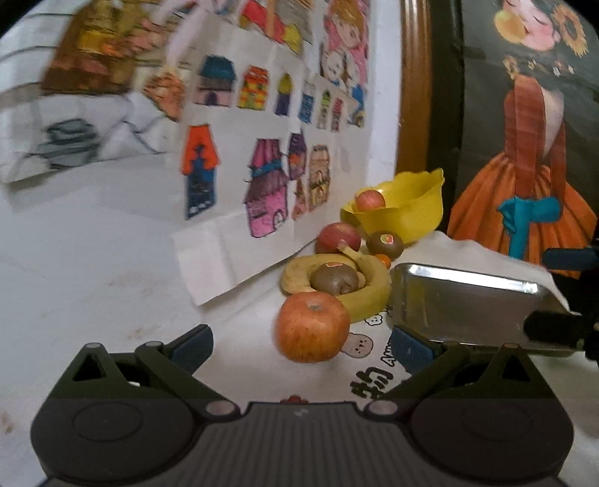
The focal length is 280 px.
Query: I'm curious how wide the large orange-red apple @ (313,323) is.
Result: approximately 65 mm
Query: Please compare the yellow bowl and the metal tray and say which is nearer to the camera.
Result: the metal tray
Query: What's the z-distance of the large orange-red apple @ (313,323) from the camera?
Result: approximately 224 mm
